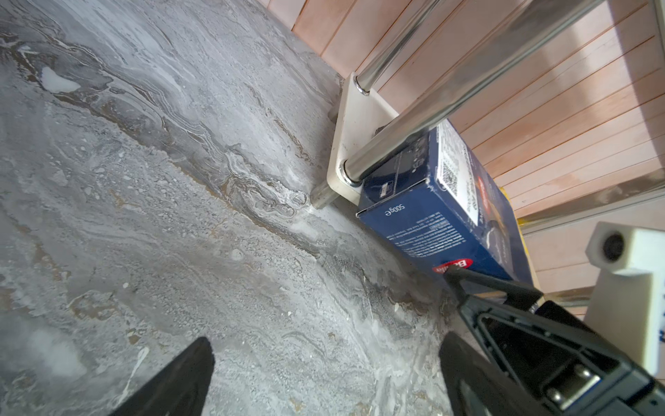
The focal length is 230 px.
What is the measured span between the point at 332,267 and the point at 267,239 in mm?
79

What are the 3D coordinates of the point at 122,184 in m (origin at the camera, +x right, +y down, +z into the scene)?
(-0.151, -0.020, 0.172)

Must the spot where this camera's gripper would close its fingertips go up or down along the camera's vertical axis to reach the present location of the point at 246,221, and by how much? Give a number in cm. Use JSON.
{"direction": "up", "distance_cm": 4.4}

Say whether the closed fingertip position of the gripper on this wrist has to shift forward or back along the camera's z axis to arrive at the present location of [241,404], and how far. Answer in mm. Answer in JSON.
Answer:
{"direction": "forward", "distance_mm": 72}

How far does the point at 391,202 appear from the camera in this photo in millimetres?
188

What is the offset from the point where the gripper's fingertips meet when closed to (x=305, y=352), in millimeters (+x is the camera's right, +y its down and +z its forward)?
(-19, 65, 112)

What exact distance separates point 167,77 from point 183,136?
6.2cm

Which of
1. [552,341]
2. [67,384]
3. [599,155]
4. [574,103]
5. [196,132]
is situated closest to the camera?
[67,384]

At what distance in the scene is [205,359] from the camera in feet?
0.287

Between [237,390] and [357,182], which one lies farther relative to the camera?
[357,182]

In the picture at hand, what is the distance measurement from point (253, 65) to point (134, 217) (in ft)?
0.752

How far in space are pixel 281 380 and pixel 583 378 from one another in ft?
0.644

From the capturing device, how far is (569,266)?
658 mm

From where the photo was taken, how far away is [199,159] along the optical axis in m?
0.213

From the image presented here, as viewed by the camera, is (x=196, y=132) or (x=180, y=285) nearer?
(x=180, y=285)

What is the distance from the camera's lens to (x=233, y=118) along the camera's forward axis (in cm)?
25.2

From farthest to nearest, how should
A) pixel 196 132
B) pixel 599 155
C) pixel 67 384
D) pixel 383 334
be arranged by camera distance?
1. pixel 599 155
2. pixel 383 334
3. pixel 196 132
4. pixel 67 384

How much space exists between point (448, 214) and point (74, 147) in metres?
0.273

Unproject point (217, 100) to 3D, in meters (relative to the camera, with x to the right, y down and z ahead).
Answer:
(-0.117, -0.113, 0.249)

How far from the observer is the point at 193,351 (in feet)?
0.270

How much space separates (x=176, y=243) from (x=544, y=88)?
647 mm

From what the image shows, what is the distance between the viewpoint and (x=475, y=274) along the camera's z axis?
0.199 meters

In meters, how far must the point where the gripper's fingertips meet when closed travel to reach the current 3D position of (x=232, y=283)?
0.124

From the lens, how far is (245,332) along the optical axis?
0.185 metres

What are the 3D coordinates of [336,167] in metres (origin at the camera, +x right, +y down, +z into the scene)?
(0.009, -0.041, 0.226)

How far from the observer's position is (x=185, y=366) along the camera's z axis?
0.076 meters

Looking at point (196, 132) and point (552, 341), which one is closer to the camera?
point (552, 341)
